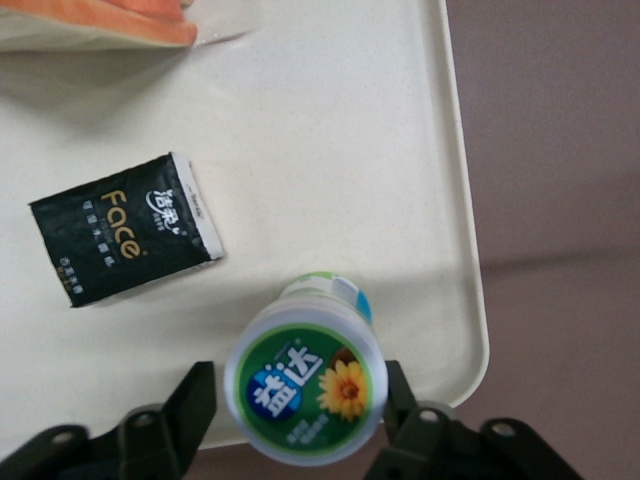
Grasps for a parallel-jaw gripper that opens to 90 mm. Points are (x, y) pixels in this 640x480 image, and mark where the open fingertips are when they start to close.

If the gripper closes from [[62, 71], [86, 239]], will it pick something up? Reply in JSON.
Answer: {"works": false, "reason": "finger_hits_object"}

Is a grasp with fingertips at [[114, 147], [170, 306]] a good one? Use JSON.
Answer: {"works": true}

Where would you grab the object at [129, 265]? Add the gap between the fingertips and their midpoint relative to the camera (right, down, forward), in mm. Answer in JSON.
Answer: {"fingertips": [[113, 158], [167, 297]], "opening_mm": 76, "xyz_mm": [-95, -6, 198]}

